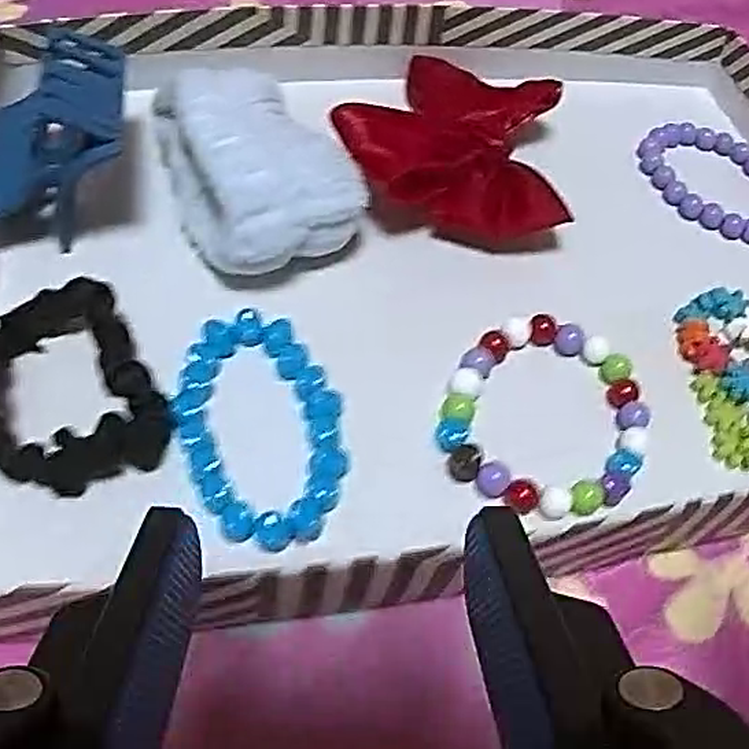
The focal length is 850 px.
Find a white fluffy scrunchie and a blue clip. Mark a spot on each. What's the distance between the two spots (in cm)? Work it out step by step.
White fluffy scrunchie: pixel (269, 194), depth ~ 24.5 cm
Blue clip: pixel (48, 137), depth ~ 23.9 cm
Offset across the image ~ 6.9 cm
Depth offset = 24.5 - 23.9 = 0.6 cm
Straight-line distance = sqrt(offset across the image**2 + depth offset**2) = sqrt(6.9**2 + 0.6**2) = 6.9 cm
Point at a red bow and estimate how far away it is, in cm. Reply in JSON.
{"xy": [438, 157], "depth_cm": 27.8}
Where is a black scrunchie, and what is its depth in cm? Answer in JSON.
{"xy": [78, 460], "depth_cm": 21.1}
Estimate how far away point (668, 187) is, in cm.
31.5
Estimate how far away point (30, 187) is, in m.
0.25
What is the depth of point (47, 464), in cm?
20.8
